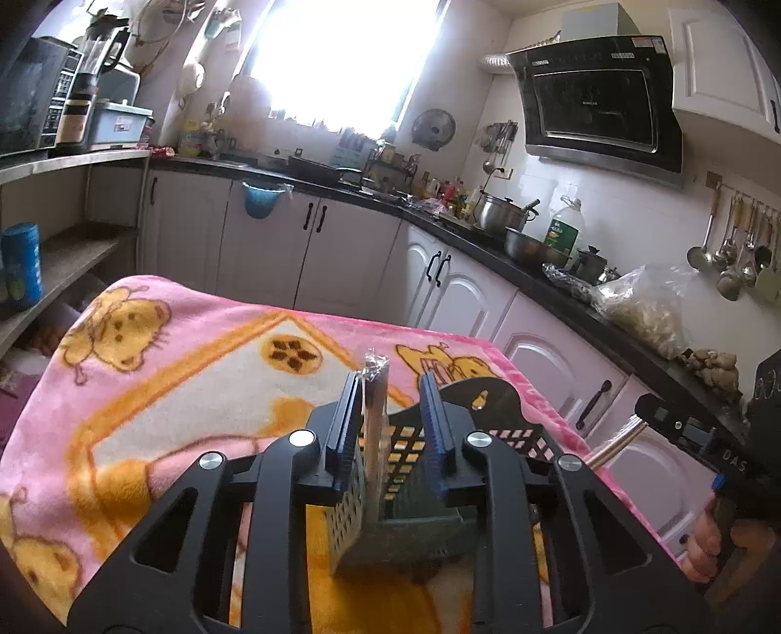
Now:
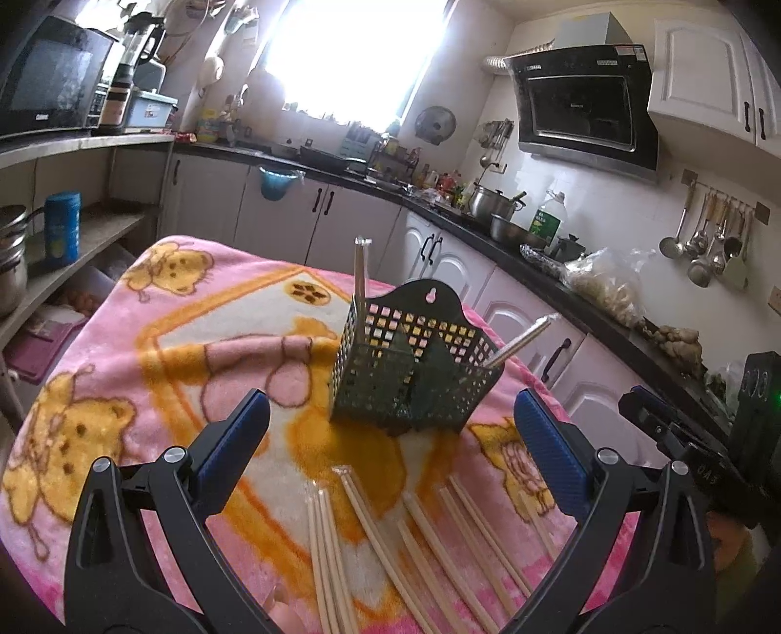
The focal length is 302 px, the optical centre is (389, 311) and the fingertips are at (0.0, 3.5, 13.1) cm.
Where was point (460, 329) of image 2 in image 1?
[513, 433]
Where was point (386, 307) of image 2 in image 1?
[411, 426]
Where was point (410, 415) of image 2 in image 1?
[446, 553]
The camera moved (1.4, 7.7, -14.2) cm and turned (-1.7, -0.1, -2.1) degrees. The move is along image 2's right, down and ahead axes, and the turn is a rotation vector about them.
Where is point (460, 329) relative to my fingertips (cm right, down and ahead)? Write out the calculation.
In image 1: (513, 433)
Lens distortion: too large to triangulate
Estimated depth ~ 37.3 cm
Right of the camera ~ 8.8 cm
Down from the camera ~ 2.4 cm
Offset = (right, down, depth) - fingertips = (8.8, 2.4, 37.3) - (0.0, 3.5, 13.1) = (8.8, -1.1, 24.2) cm
Between the fingers? no
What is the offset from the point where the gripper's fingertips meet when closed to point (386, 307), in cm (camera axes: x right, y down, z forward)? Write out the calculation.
In image 1: (411, 426)
Lens distortion: small
With the camera's turn undone = (411, 426) rotated by (1.7, 0.1, 2.1) degrees = (407, 417)
Shift in y = 417 - 307 = 110 px
Pixels from centre = 417 - 311 = 106 px
Depth = (focal length * move down - pixels from centre * move ahead) / shift = (302 * 7.7 - 106 * (-14.2)) / 110 = (2325.4 - (-1505.2)) / 110 = 3830.6 / 110 = 34.8 cm
Right of the camera = (x - centre x) * depth / focal length = (386 - 389) * 34.8 / 302 = -0.3 cm
Down from the camera = (y - centre y) * depth / focal length = (307 - 311) * 34.8 / 302 = -0.5 cm
Offset = (right, down, depth) - fingertips = (-0.3, -0.5, 34.8) - (0.0, 3.5, 13.1) = (-0.3, -4.0, 21.7) cm
Between the fingers? no
